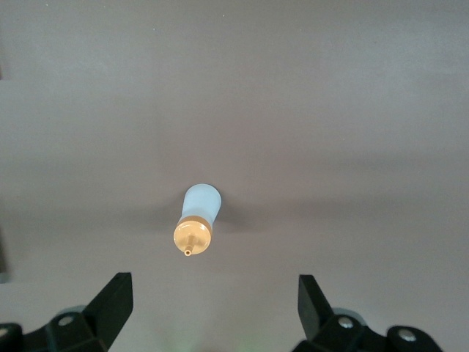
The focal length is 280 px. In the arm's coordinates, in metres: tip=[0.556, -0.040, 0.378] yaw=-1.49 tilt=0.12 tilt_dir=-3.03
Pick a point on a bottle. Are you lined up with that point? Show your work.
Bottle: at (197, 220)
Where the gripper would land: (227, 161)
Gap right in the image ~ -0.041 m
Gap up in the image ~ -0.057 m
Image right, in the arm's axes = (cos(yaw), sin(yaw)) = (cos(-1.49), sin(-1.49)) = (0.081, -0.997)
Image up, in the arm's axes = (-sin(yaw), cos(yaw)) = (0.997, 0.081)
Move = gap right * image right + gap up * image up = -0.041 * (0.081, -0.997) + (-0.057) * (0.997, 0.081) = (-0.060, 0.036) m
Target = tip + move = (0.556, -0.040) + (-0.060, 0.036) = (0.496, -0.004) m
Distance to move = sqrt((-0.060)**2 + 0.036**2) = 0.070 m
Lined up (within 0.02 m)? 0.070 >= 0.02, so no
